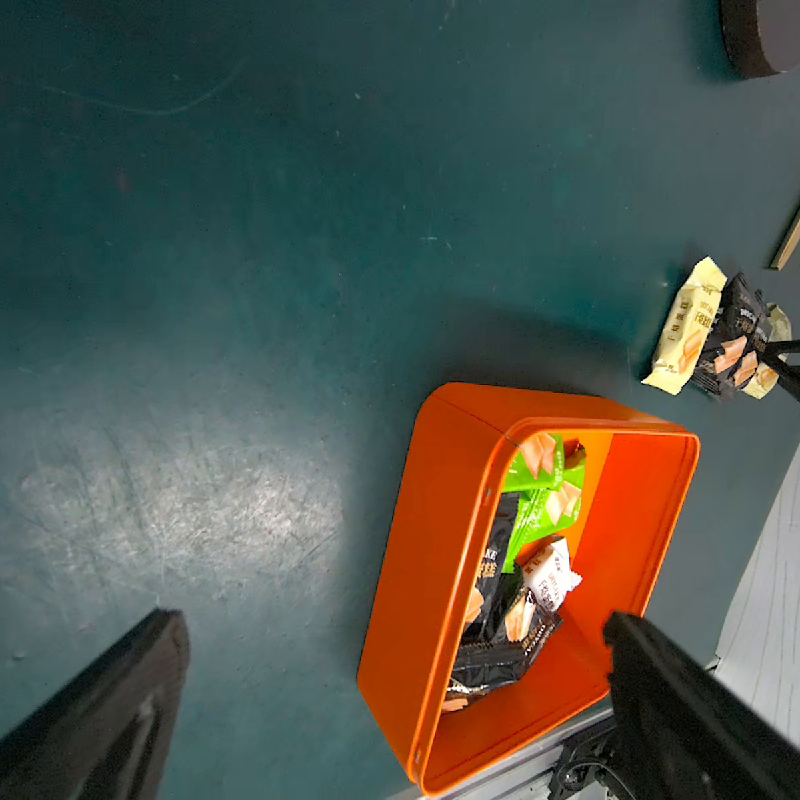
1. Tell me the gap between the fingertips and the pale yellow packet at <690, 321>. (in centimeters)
Approximately 31.3 cm
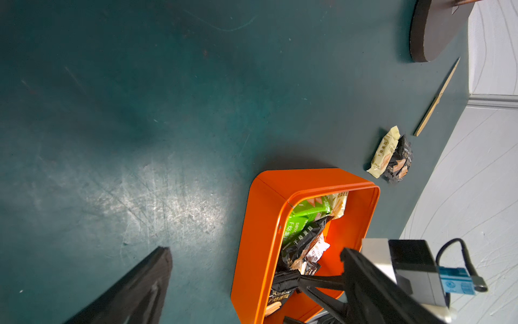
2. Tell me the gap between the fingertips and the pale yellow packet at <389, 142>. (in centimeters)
Approximately 33.6 cm
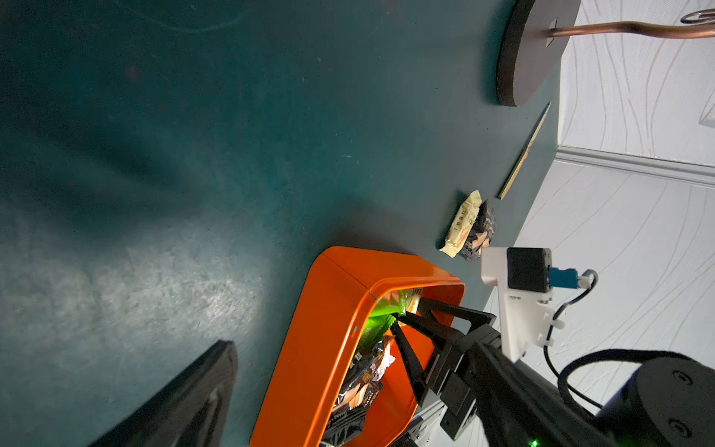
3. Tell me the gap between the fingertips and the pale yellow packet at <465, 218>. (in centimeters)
Approximately 28.1 cm
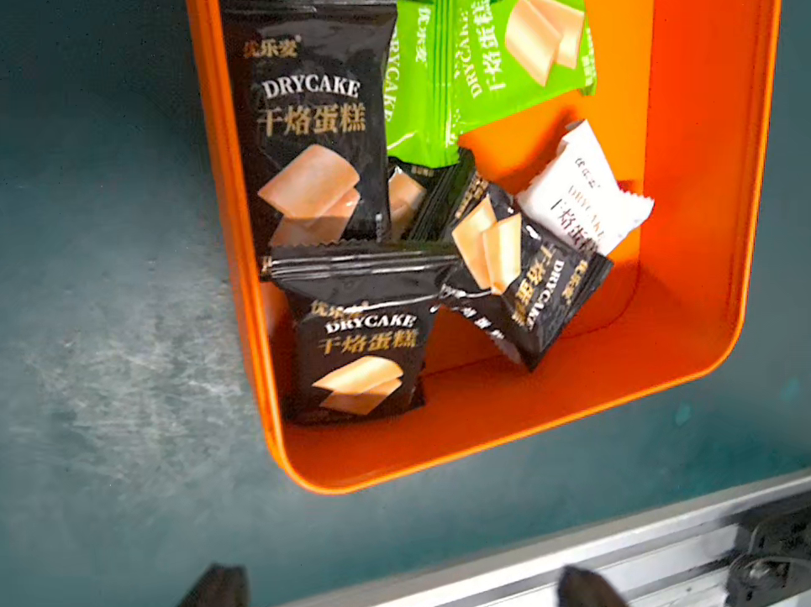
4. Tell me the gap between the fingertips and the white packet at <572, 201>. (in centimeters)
Approximately 16.3 cm
